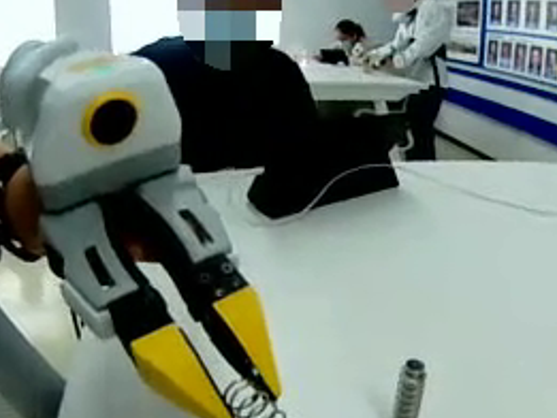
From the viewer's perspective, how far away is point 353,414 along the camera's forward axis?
0.26 metres

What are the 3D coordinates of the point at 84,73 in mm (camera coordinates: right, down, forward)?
(-85, -61, 178)

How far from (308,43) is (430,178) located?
4.14 metres

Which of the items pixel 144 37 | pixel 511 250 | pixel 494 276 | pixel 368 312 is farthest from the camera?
pixel 144 37

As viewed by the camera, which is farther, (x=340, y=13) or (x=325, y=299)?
(x=340, y=13)

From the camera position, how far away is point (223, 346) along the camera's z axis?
18.4cm

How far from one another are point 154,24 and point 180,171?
4.51 meters

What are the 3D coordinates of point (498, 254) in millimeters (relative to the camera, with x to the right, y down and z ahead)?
(245, 46, 457)

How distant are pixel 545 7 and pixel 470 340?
3145 mm

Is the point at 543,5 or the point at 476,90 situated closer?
the point at 543,5

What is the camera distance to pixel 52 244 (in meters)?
0.19

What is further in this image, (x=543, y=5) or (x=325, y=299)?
(x=543, y=5)

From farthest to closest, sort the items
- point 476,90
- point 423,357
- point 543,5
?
point 476,90, point 543,5, point 423,357

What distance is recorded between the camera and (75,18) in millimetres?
4025

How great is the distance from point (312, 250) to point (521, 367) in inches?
9.86

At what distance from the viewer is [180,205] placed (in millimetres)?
218

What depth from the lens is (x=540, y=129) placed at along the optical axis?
2.77 metres

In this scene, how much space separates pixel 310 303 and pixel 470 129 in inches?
152.37

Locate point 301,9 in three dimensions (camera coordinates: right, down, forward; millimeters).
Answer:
(210, -2086, 4347)

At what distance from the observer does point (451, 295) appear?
38.6 centimetres

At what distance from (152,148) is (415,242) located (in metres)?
0.36

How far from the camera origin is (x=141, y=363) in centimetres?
16.1

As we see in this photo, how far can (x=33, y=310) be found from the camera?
176.4 cm
